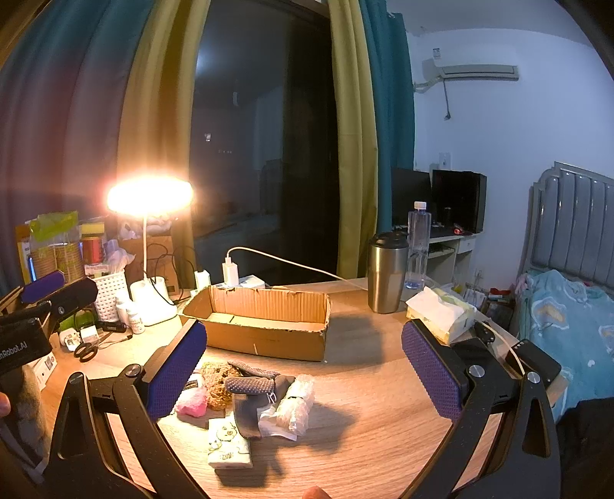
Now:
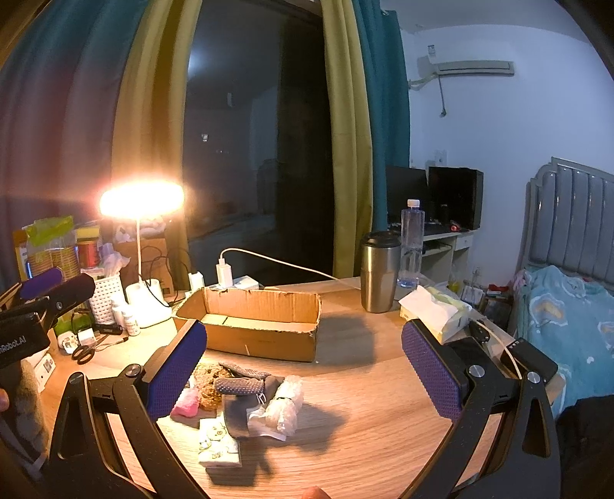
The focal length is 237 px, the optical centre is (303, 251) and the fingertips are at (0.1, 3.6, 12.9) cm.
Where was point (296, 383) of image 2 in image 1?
[307, 382]
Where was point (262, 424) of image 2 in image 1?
[272, 424]
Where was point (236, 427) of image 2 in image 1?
[247, 426]
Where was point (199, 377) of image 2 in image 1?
[207, 376]
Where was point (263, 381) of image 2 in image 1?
[274, 380]
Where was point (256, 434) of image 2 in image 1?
[267, 434]
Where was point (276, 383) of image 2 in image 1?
[287, 382]
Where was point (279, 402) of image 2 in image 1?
[291, 401]
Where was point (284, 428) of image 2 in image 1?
[295, 428]
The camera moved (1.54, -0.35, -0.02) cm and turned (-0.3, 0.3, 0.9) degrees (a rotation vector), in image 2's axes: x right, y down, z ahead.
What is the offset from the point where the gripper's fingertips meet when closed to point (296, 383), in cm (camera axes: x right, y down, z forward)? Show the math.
Match in image 1: (307, 382)
Lens distortion: too large to triangulate
Depth by eye ≈ 26.0 cm
Right of the camera ≈ -0.9 cm
Down from the camera ≈ 16.4 cm
From the fingertips = (right, down, depth) - fingertips = (-0.9, 16.4, 26.0) - (0.1, 3.6, 12.9) = (-1.0, 12.8, 13.1) cm
Would closing now pinch that exact spot? no
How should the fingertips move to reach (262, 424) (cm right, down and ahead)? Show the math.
Match in image 1: (272, 424)
Lens distortion: too large to triangulate
Depth by eye ≈ 21.7 cm
Right of the camera ≈ -4.8 cm
Down from the camera ≈ 20.1 cm
From the fingertips = (right, down, depth) - fingertips = (-4.8, 20.1, 21.7) - (0.1, 3.6, 12.9) = (-4.9, 16.5, 8.8) cm
Would closing now pinch that exact spot? no
